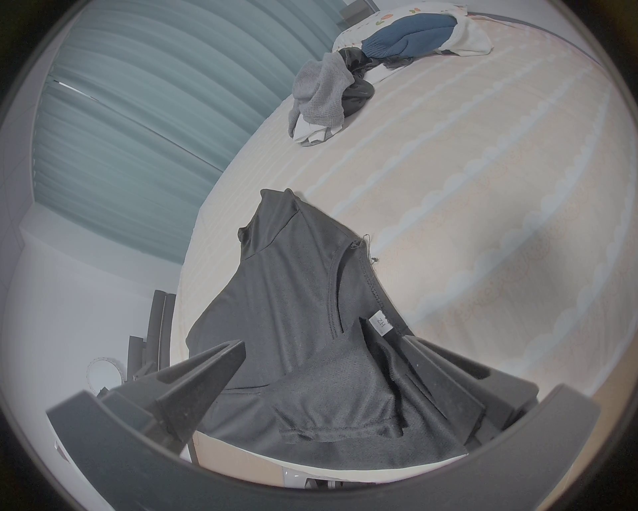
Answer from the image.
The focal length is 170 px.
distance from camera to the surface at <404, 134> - 7.4 in.
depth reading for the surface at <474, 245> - 4.4 in.
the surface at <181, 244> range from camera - 72.6 in.
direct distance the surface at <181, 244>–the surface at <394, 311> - 98.5 in.
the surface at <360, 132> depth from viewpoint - 9.7 in.
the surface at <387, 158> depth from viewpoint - 7.7 in.
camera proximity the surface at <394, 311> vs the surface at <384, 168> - The surface at <394, 311>.
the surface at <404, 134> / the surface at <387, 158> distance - 1.8 in.
